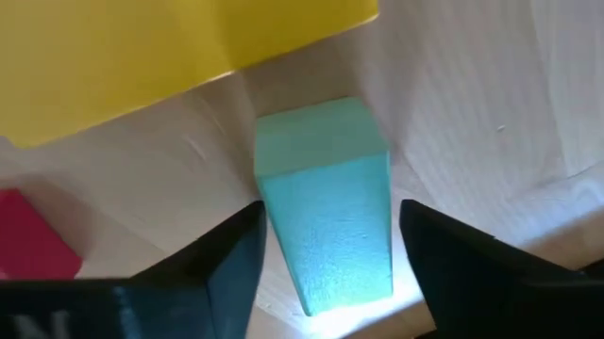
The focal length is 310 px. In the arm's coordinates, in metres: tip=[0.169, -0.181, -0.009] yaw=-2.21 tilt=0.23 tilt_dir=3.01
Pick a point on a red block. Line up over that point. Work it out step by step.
Red block: pixel (36, 255)
Where the gripper would land: (330, 219)
Offset right in the picture: about -0.098 m
Offset up in the picture: about -0.004 m
Picture right, in the arm's axes = (cos(yaw), sin(yaw)) = (cos(-2.21), sin(-2.21)) = (-0.597, -0.803)
Picture up, in the arm's axes = (-sin(yaw), cos(yaw)) = (0.803, -0.597)
Move = offset right * picture right + offset up * picture up = -0.098 * (-0.597, -0.803) + (-0.004) * (0.803, -0.597) = (0.055, 0.081) m
New position = tip + move = (0.169, -0.181) + (0.055, 0.081) = (0.224, -0.100) m
Length of the move = sqrt(0.055^2 + 0.081^2) = 0.098 m
Lined up before moving (within 0.02 m)? 0.098 >= 0.02, so no
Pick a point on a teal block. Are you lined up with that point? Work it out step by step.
Teal block: pixel (322, 166)
Where the gripper would land: (330, 219)
Offset right in the picture: about -0.007 m
Offset up in the picture: about 0.033 m
Picture right, in the arm's axes = (cos(yaw), sin(yaw)) = (cos(-2.21), sin(-2.21)) = (-0.597, -0.803)
Picture up, in the arm's axes = (-sin(yaw), cos(yaw)) = (0.803, -0.597)
Move = offset right * picture right + offset up * picture up = -0.007 * (-0.597, -0.803) + 0.033 * (0.803, -0.597) = (0.031, -0.014) m
New position = tip + move = (0.169, -0.181) + (0.031, -0.014) = (0.200, -0.195) m
Length of the move = sqrt(0.031^2 + (-0.014)^2) = 0.034 m
Lined up (within 0.02 m)? 0.034 >= 0.02, so no
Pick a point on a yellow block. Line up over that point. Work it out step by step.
Yellow block: pixel (101, 56)
Where the gripper would land: (330, 219)
Offset right in the picture: about -0.054 m
Offset up in the picture: about 0.059 m
Picture right, in the arm's axes = (cos(yaw), sin(yaw)) = (cos(-2.21), sin(-2.21)) = (-0.597, -0.803)
Picture up, in the arm's axes = (-sin(yaw), cos(yaw)) = (0.803, -0.597)
Move = offset right * picture right + offset up * picture up = -0.054 * (-0.597, -0.803) + 0.059 * (0.803, -0.597) = (0.080, 0.008) m
New position = tip + move = (0.169, -0.181) + (0.080, 0.008) = (0.249, -0.173) m
Length of the move = sqrt(0.080^2 + 0.008^2) = 0.080 m
Lined up before moving (within 0.02 m)? 0.080 >= 0.02, so no
